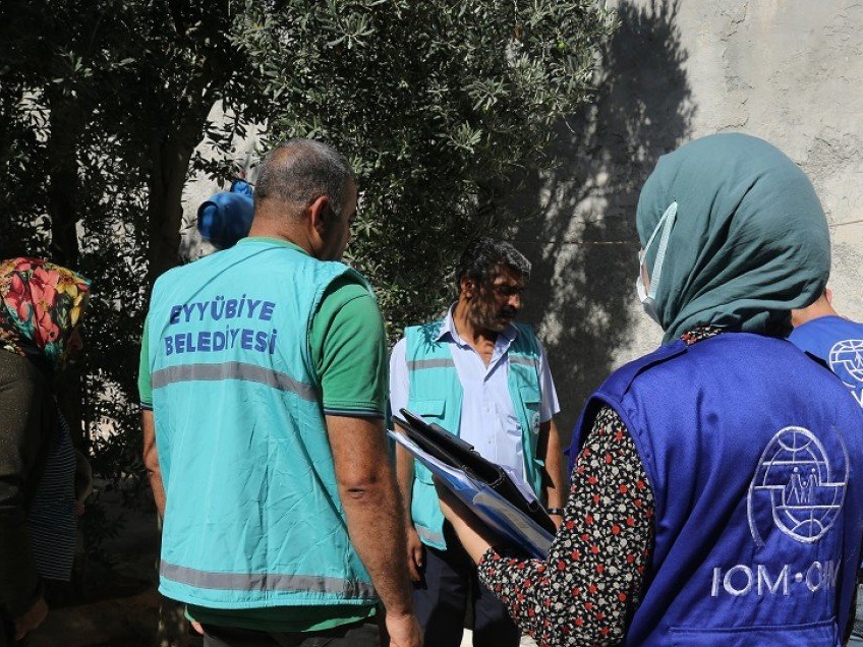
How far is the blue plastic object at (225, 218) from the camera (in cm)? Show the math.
Edges: (234, 180), (234, 244)
Real span ~ 21.6 cm
Span in the image = 244 - 180 = 64 px
Focal length ~ 1000 px
Distance = focal length * real span / span in the image = 1000 * 21.6 / 64 = 337.5 cm
